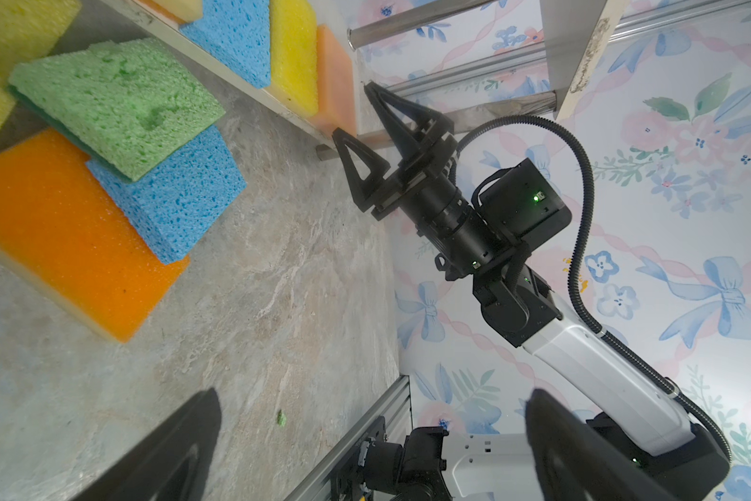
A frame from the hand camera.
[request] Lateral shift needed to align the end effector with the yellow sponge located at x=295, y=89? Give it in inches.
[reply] Looks like 2.7 inches left.
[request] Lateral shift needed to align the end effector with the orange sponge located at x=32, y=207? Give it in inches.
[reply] Looks like 7.1 inches left.
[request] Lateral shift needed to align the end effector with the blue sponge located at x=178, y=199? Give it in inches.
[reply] Looks like 5.6 inches left.
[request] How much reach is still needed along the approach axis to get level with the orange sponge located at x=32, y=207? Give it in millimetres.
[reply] 98 millimetres in the pointing direction.
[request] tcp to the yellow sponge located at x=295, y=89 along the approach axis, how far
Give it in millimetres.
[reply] 264 millimetres.
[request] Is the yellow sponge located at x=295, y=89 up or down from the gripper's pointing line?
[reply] Move up.
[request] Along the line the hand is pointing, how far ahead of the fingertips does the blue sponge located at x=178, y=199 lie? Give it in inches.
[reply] The blue sponge located at x=178, y=199 is 6.3 inches ahead.
